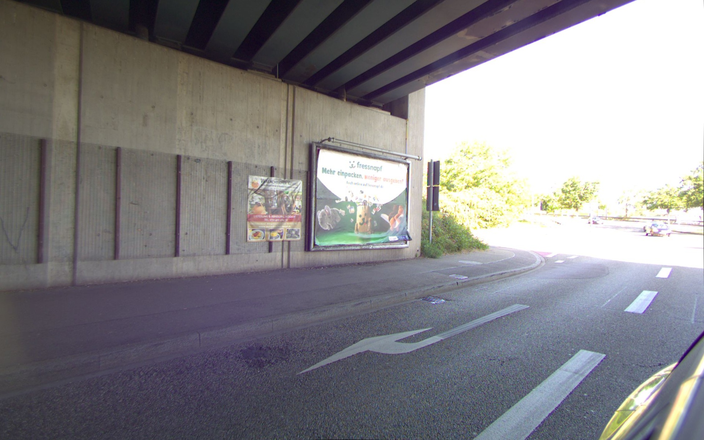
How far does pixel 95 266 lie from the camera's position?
6.51 m

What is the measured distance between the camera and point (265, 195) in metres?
8.63

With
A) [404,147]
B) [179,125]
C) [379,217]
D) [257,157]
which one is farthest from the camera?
[404,147]

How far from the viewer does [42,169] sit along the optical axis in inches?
237

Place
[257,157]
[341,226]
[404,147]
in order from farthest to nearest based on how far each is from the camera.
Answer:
[404,147], [341,226], [257,157]

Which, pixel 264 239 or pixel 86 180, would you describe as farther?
pixel 264 239

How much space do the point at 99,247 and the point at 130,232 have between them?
55cm

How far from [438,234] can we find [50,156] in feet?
42.3

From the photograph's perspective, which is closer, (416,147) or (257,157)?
(257,157)

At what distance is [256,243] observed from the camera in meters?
8.54

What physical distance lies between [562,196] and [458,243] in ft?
190

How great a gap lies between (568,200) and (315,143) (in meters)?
64.3

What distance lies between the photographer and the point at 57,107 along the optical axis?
619cm

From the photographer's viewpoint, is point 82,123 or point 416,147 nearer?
point 82,123

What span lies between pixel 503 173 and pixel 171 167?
55.4 meters

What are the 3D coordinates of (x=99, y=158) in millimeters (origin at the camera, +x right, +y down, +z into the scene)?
(-4446, -994, 6544)

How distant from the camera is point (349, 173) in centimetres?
1019

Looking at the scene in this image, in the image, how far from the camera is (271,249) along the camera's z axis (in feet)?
28.7

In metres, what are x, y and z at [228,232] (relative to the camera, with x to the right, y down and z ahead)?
(-2.62, 0.35, 8.05)

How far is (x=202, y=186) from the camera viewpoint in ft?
25.4

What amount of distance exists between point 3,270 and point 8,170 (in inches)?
59.7

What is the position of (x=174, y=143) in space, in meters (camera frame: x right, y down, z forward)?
(-3.50, -1.41, 7.36)

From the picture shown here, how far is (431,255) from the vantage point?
12.5m
